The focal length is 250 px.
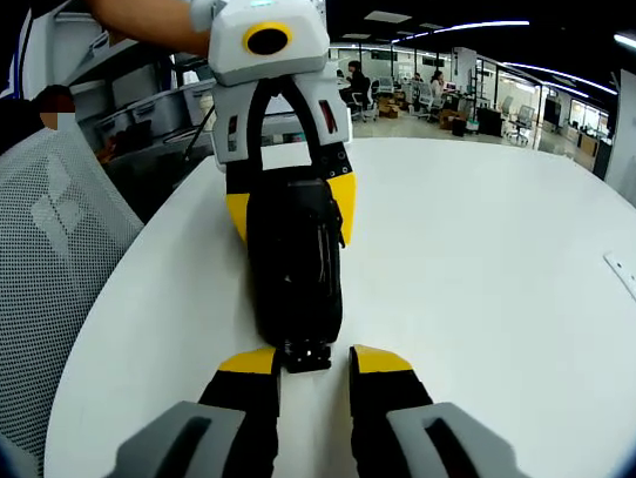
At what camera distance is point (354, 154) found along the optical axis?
41.3 centimetres

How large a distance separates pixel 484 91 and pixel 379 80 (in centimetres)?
249.5

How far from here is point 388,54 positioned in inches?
179.91

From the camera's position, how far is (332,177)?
15.9 centimetres

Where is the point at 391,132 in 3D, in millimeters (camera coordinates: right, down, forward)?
(1141, -1649, 3478)

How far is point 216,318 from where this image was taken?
0.154 meters

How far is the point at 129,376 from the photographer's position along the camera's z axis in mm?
110

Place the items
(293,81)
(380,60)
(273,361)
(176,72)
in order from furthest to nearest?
(380,60) > (176,72) > (293,81) > (273,361)

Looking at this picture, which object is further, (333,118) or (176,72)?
(176,72)

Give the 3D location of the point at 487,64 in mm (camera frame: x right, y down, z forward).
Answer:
(3906, -3958, 3593)

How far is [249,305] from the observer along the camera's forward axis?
0.539ft

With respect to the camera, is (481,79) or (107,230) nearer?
(107,230)

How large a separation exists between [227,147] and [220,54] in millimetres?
65

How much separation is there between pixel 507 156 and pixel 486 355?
1.738 ft

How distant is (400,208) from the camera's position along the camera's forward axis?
25.7 cm

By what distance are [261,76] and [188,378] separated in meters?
0.199

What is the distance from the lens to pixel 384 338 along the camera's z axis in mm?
138
